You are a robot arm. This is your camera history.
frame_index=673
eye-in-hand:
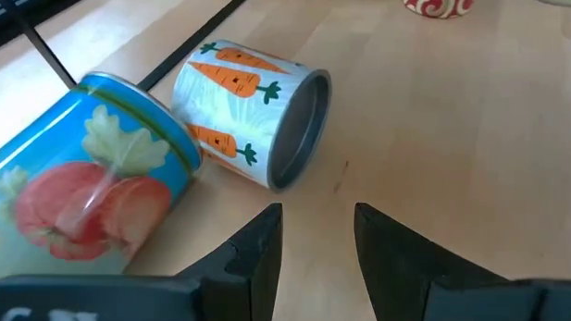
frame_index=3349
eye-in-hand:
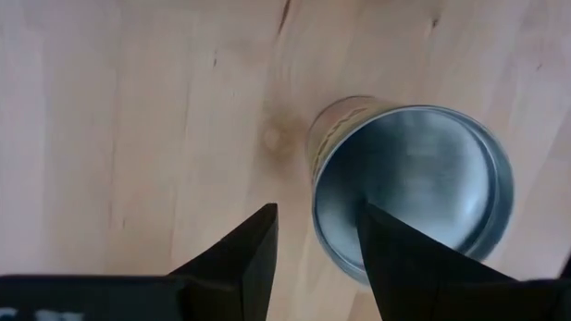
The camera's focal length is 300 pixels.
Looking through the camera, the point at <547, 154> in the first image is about 0.177 m away.
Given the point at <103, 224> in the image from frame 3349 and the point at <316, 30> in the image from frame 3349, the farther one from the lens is the point at <103, 224> in the image from frame 3349.
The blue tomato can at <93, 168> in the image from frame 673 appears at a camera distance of 0.114 m.
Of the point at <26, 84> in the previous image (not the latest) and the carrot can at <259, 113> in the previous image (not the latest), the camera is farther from the point at <26, 84> in the previous image (not the latest).
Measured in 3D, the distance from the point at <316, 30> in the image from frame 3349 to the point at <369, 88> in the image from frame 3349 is 0.048 m.
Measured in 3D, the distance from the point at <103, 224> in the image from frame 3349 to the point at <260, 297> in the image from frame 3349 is 0.189 m.
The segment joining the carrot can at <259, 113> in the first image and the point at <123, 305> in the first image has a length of 0.100 m.
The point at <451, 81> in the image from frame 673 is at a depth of 0.218 m.
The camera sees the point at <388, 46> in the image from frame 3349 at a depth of 0.181 m.
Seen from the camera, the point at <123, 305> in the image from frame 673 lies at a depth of 0.036 m.
